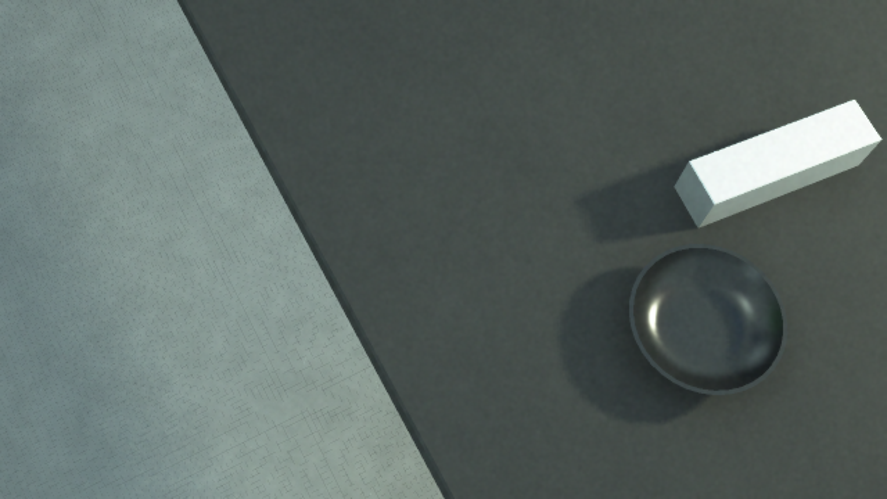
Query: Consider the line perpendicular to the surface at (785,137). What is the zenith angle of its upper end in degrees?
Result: 0
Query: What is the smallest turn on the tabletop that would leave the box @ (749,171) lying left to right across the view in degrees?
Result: 24
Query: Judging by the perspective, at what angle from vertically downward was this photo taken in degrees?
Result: 24
